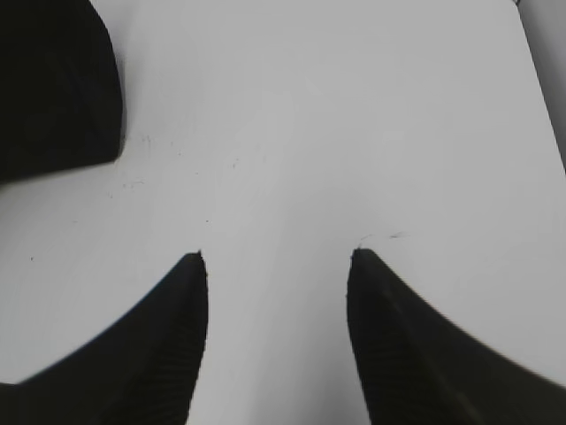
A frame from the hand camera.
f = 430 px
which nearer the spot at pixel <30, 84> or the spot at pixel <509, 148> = The spot at pixel <30, 84>.
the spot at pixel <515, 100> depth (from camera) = 485 millimetres.
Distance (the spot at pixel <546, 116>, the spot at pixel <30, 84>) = 507 millimetres.
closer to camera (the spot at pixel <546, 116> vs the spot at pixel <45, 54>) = The spot at pixel <45, 54>.
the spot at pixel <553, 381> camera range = 343 millimetres.
